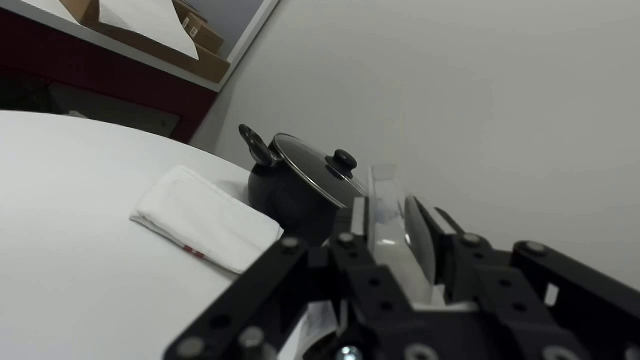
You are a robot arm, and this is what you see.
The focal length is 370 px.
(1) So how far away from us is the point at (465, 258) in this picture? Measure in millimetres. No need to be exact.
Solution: 117 millimeters
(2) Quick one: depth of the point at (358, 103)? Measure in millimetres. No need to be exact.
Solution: 1010 millimeters
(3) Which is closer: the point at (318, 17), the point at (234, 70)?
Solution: the point at (318, 17)
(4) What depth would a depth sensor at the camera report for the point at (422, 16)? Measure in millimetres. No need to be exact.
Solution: 925 millimeters
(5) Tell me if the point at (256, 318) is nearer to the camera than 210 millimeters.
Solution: yep
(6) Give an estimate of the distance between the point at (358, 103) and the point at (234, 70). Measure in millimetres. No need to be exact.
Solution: 506 millimeters
